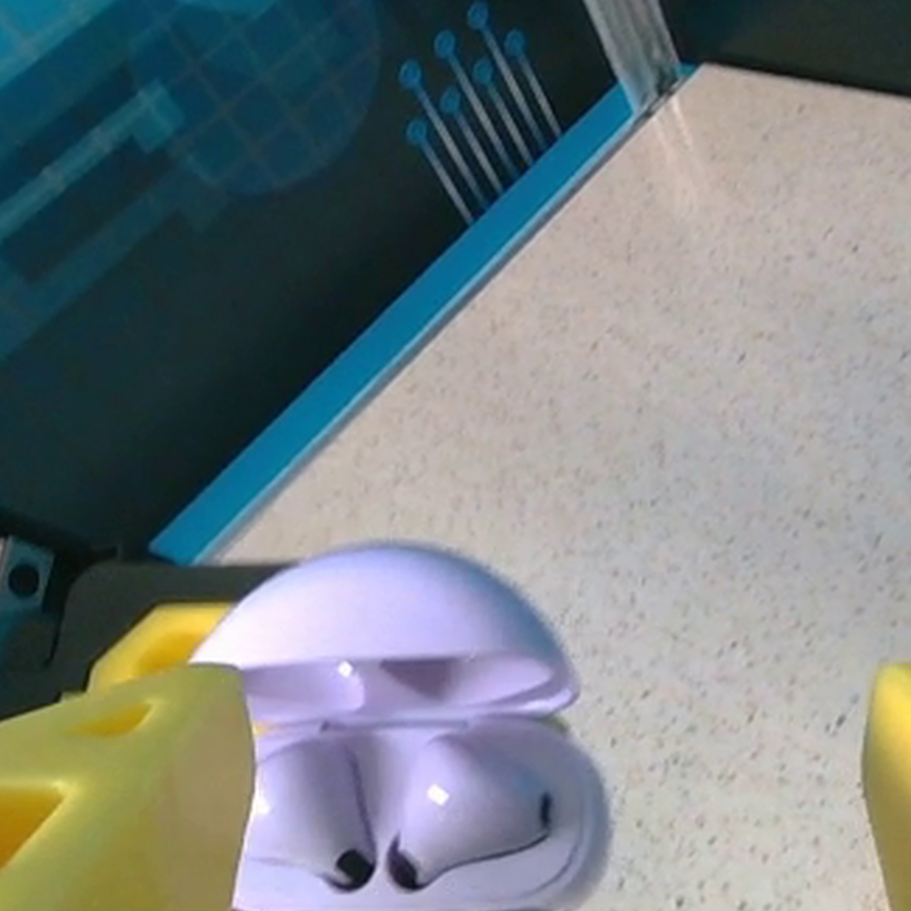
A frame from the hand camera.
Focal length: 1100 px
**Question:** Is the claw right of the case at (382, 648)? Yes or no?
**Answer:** Yes

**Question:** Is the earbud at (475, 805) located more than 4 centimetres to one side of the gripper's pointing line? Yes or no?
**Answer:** No

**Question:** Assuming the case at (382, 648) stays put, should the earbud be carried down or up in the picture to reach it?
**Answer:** up

